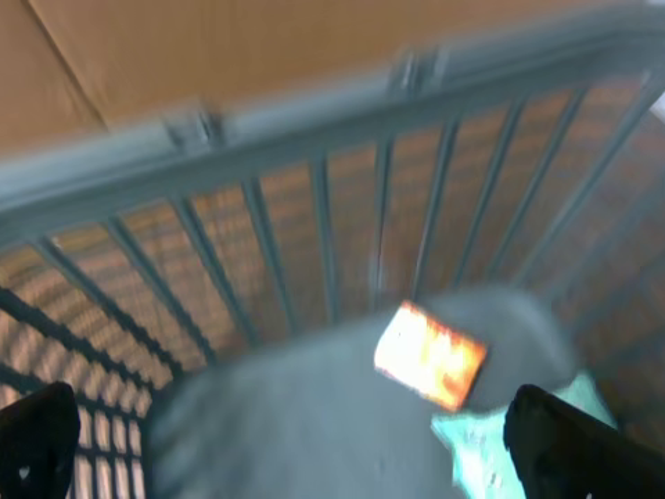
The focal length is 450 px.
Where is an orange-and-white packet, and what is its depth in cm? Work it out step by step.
Position in the image: (428, 355)
Opposite edges: (386, 331), (473, 382)
Apparent size = sqrt((473 - 386)^2 + (382 - 331)^2) = 101 px
Physical size ≈ 7.6 cm
Distance = focal length * physical size / apparent size = 450 * 7.6 / 101 = 33.9 cm
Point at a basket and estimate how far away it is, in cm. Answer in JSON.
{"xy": [176, 264], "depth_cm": 26.4}
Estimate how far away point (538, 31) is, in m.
0.210
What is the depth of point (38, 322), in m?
0.253
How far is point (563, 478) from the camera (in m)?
0.077
